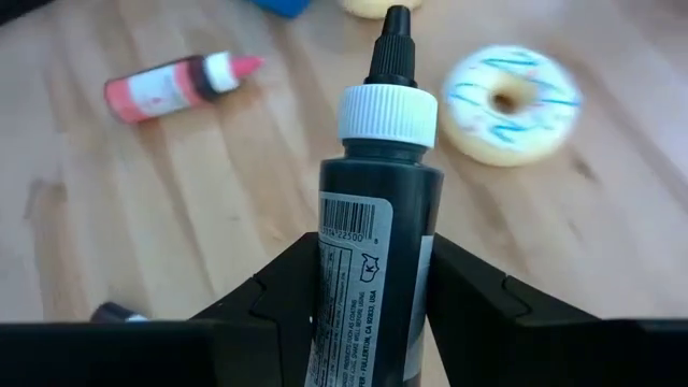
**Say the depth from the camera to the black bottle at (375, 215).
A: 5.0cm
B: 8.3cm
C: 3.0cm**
B: 8.3cm

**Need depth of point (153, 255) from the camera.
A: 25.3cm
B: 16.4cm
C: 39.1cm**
A: 25.3cm

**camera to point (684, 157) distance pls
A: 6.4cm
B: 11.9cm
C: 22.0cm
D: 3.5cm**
C: 22.0cm

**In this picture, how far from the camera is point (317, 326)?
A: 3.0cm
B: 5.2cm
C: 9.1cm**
C: 9.1cm

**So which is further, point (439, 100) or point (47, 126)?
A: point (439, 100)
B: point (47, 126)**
B: point (47, 126)

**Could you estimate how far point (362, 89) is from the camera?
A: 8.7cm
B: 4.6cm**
A: 8.7cm

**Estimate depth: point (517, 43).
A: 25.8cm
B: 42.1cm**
A: 25.8cm

